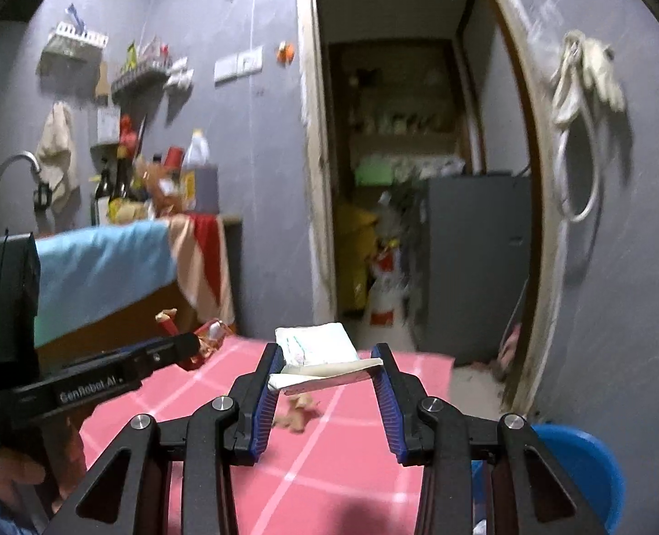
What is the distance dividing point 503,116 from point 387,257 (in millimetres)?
1098

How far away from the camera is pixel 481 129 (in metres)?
1.506

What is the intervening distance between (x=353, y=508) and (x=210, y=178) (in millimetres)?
721

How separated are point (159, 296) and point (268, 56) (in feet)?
2.470

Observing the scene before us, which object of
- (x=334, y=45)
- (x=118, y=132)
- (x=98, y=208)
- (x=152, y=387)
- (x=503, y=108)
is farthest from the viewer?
(x=334, y=45)

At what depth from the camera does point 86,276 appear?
0.977ft

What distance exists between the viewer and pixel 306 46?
0.657m

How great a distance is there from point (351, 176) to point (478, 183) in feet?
3.539

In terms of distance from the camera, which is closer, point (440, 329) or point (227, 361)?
point (227, 361)

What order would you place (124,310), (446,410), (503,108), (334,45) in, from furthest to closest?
1. (334,45)
2. (503,108)
3. (124,310)
4. (446,410)

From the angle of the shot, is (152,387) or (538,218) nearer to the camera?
(152,387)

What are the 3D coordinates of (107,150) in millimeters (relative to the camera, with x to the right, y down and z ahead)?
(-794, -435, 709)

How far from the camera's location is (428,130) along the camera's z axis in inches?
69.61

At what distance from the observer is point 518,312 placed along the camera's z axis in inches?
40.65

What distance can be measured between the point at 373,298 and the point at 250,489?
1.567m

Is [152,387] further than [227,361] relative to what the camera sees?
No

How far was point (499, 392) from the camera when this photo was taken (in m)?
0.936

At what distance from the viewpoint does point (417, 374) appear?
0.368 meters

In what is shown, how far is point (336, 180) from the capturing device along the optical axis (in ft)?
6.295

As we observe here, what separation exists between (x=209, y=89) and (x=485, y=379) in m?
1.569

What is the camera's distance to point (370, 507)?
17.6 centimetres

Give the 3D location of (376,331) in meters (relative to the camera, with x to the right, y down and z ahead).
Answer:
(0.284, 0.384, 1.636)

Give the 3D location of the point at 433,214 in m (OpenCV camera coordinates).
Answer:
(0.405, -0.206, 1.026)
